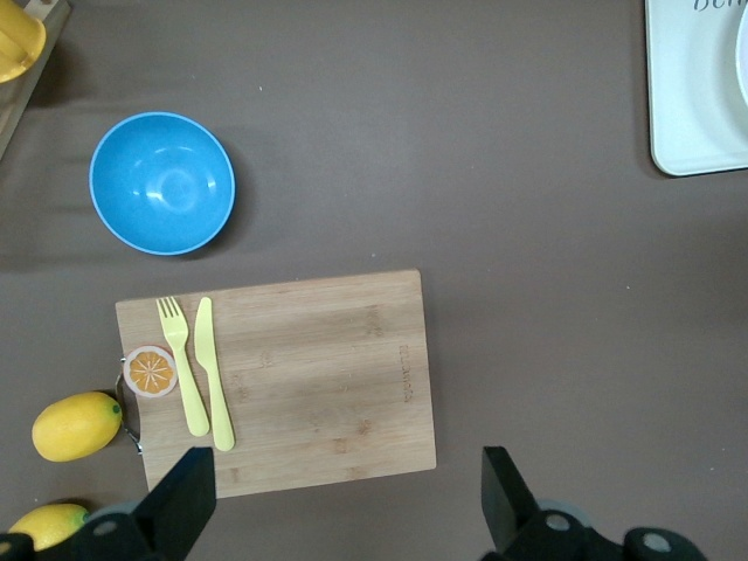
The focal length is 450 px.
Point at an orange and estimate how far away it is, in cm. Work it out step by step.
Position in the image: (149, 371)
Edge pixels: (123, 371), (175, 371)
Apparent span = 175 - 123 = 52 px
Physical span ~ 5.6 cm
Distance = focal length * physical span / apparent span = 450 * 5.6 / 52 = 48.5 cm
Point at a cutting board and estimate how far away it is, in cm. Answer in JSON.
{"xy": [323, 361], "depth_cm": 50.4}
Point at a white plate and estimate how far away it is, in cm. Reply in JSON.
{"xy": [697, 104], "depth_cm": 51.5}
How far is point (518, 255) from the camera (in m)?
0.52
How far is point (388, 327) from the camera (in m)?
0.51
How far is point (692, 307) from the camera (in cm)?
54.9
